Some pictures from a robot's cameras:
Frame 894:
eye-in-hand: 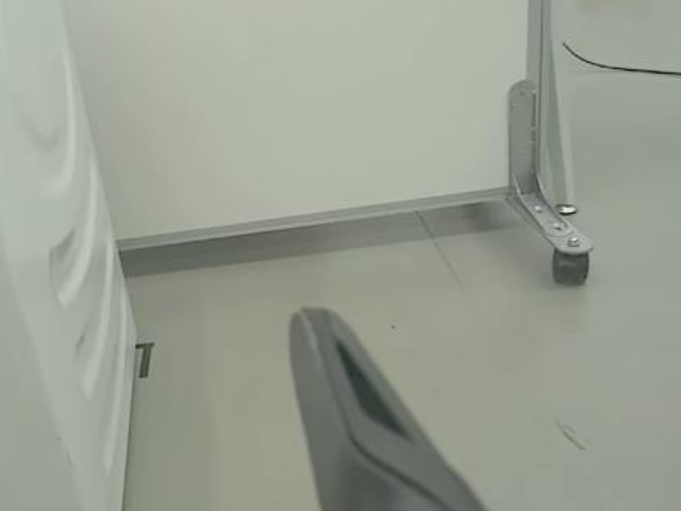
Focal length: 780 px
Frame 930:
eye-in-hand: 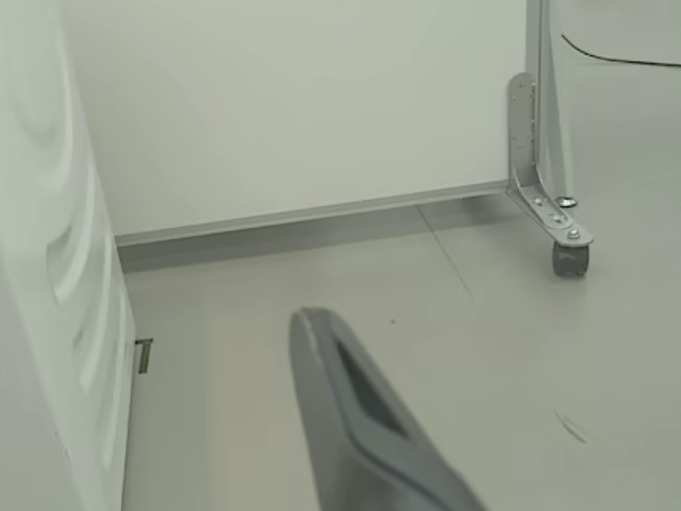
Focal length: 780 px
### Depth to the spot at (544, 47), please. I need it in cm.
Maybe 102.2 cm.

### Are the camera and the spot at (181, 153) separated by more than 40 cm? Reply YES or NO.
YES

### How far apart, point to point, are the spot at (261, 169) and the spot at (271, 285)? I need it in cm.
Best guess: 16.7 cm.

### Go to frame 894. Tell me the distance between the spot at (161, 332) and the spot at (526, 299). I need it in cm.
The distance is about 45.7 cm.

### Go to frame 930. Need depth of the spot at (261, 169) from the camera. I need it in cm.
104.7 cm.

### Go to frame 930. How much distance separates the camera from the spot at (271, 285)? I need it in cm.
110.4 cm from the camera.

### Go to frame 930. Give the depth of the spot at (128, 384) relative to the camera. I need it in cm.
It's 84.8 cm away.

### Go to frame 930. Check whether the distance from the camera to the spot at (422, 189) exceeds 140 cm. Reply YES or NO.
NO

